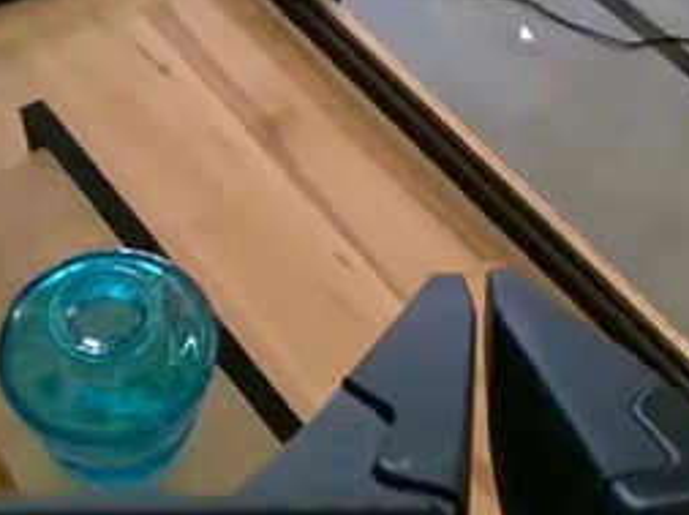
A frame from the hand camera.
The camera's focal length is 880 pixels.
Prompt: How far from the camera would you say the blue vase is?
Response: About 27.1 cm

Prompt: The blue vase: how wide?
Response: About 6.6 cm

